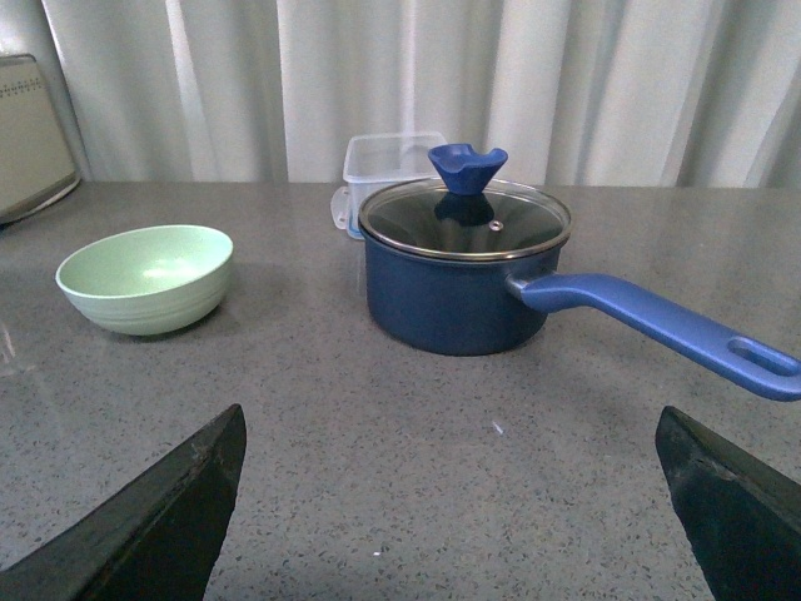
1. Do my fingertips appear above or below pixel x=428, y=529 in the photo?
above
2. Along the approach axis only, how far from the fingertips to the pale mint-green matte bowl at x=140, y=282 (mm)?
334
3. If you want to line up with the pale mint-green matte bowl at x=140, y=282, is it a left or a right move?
left
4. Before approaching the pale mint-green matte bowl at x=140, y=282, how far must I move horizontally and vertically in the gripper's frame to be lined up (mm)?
252 left / 142 down
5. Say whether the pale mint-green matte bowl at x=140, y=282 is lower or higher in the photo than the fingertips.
higher
